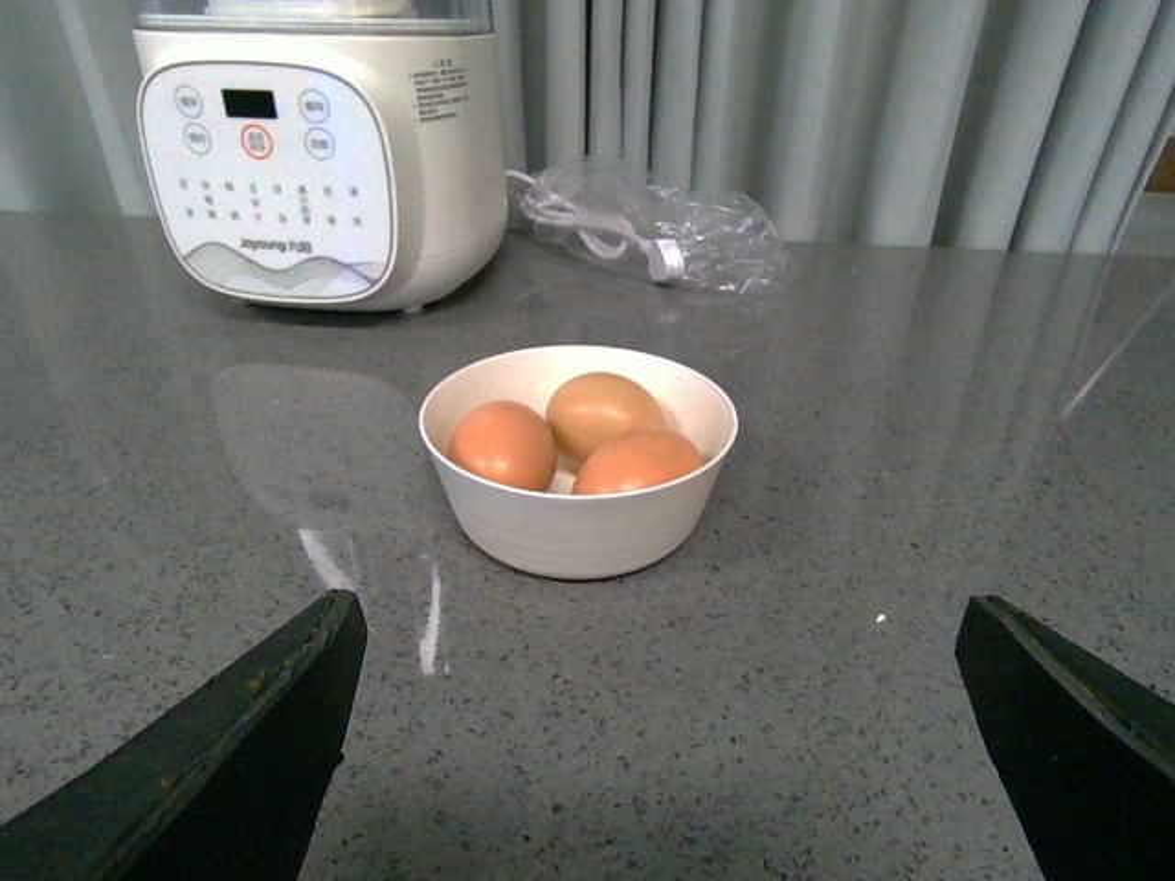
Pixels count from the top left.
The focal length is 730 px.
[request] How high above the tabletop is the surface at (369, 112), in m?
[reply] 0.13
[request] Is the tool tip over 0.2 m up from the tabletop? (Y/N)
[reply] N
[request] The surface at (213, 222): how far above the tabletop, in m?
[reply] 0.07
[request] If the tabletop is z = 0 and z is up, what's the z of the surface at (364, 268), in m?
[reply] 0.05
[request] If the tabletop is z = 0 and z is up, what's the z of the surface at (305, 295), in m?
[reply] 0.03
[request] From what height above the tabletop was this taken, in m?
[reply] 0.18
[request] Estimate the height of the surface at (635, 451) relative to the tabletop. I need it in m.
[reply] 0.05
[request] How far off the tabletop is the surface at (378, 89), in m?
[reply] 0.14
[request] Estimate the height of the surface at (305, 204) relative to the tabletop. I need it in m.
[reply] 0.08
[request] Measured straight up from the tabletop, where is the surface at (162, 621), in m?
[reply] 0.00
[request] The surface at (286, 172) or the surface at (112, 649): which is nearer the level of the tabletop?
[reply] surface at (112, 649)
